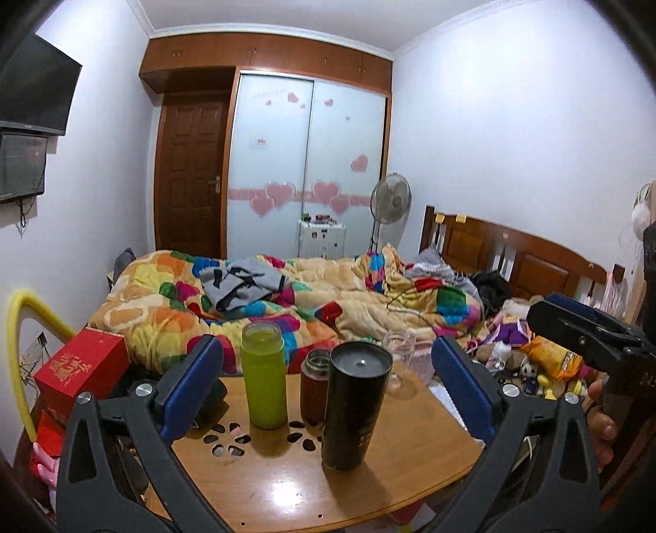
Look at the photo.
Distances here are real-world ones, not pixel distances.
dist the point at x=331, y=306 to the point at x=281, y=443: 56 cm
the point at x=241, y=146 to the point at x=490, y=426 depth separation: 192 cm
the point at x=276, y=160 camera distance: 211 cm
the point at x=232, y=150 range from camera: 196 cm
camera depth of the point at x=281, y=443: 32 cm
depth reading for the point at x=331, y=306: 86 cm
